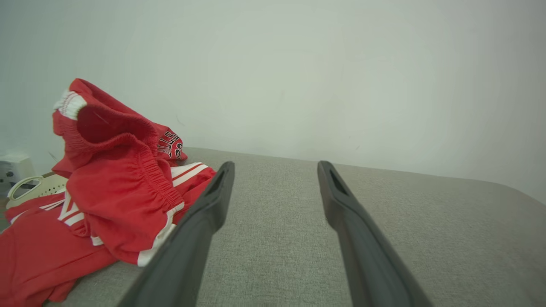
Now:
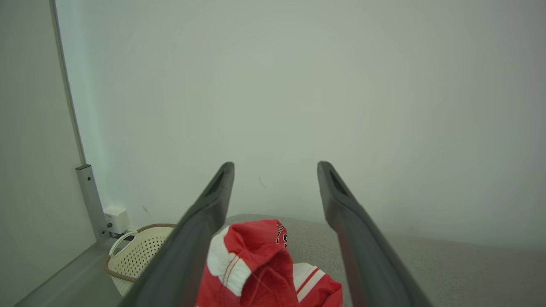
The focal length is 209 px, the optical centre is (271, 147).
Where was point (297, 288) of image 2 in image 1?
[175, 175]
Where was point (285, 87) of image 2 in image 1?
[196, 27]
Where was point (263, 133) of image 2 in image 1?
[177, 73]
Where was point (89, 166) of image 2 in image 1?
out of view
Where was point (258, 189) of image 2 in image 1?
[174, 130]
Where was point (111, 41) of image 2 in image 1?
out of view
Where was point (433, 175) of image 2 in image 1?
[323, 115]
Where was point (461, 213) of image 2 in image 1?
[343, 147]
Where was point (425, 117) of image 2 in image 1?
[317, 64]
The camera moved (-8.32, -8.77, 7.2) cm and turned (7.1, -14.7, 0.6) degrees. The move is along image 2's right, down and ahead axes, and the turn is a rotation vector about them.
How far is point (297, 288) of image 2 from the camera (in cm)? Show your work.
Same point in image 1: (175, 175)
Lens distortion: small
Corrected for the turn = (175, 175) rotated by (-7.1, 14.7, -0.6) degrees = (233, 199)
Disparity in y = 199 - 288 = -89 px
Pixels from centre = 199 - 147 = 52 px
Depth = (focal length × move down - pixels from centre × move ahead) / disparity = (209 × (-8.77) - 52 × 7.2) / (-89) = (-1832.93 - 374.4) / (-89) = -2207.33 / (-89) = 24.8 cm
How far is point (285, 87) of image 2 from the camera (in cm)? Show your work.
Same point in image 1: (196, 27)
Lens distortion: small
Corrected for the turn = (196, 27) rotated by (-7.1, 14.7, -0.6) degrees = (254, 65)
Disparity in x = 254 - 285 = -31 px
Pixels from centre = 254 - 271 = -17 px
Depth = (focal length × move right - pixels from centre × move ahead) / disparity = (209 × (-8.32) - (-17) × 7.2) / (-31) = (-1738.88 - (-122.4)) / (-31) = -1616.48 / (-31) = 52.1 cm
